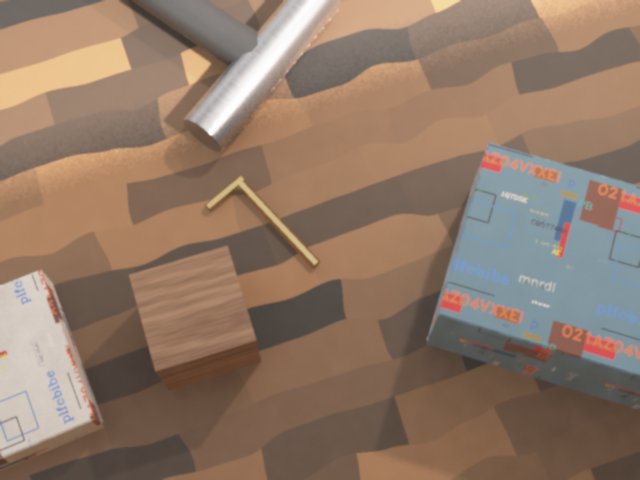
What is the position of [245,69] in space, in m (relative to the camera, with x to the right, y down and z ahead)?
(-0.041, -0.093, 0.595)

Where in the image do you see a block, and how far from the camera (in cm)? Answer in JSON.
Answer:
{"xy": [195, 318], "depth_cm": 52.7}

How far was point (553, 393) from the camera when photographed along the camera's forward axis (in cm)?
56.7

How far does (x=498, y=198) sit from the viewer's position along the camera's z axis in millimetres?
533

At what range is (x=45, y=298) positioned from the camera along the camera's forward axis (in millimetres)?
554

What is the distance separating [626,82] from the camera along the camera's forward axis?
0.62m

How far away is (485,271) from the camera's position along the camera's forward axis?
521 millimetres

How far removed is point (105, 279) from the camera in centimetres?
58.5

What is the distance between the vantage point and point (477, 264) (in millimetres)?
522

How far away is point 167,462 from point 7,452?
0.259 feet

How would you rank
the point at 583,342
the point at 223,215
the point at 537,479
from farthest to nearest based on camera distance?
the point at 223,215, the point at 537,479, the point at 583,342

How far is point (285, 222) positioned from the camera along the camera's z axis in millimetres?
596

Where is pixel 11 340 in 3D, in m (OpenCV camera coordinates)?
(-0.155, 0.050, 0.548)

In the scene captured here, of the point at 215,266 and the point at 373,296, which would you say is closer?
the point at 215,266

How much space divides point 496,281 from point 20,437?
0.24 metres

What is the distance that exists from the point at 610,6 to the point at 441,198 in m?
0.16

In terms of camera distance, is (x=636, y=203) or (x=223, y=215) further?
(x=223, y=215)
